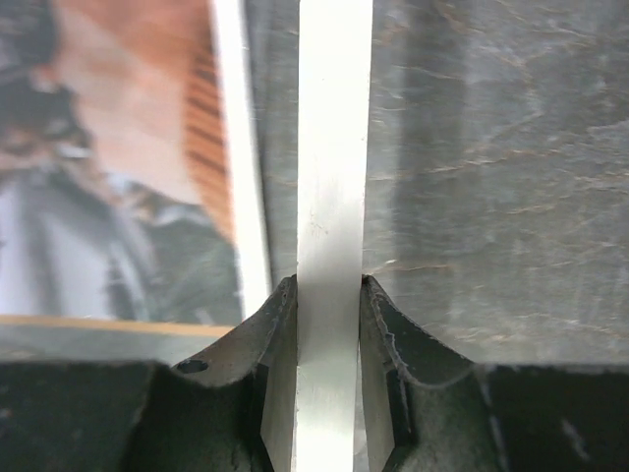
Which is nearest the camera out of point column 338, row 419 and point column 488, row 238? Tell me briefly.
Pretty sure it's point column 338, row 419.

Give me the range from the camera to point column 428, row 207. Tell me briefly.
Point column 428, row 207 sits about 208 millimetres away.

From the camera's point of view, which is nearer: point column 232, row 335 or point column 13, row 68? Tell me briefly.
It's point column 232, row 335.

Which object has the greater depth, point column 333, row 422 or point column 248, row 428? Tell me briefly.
It would be point column 333, row 422.

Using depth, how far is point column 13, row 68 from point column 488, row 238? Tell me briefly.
Straight line: 293 millimetres.

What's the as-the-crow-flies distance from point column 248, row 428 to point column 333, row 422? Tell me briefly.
Around 93 millimetres.

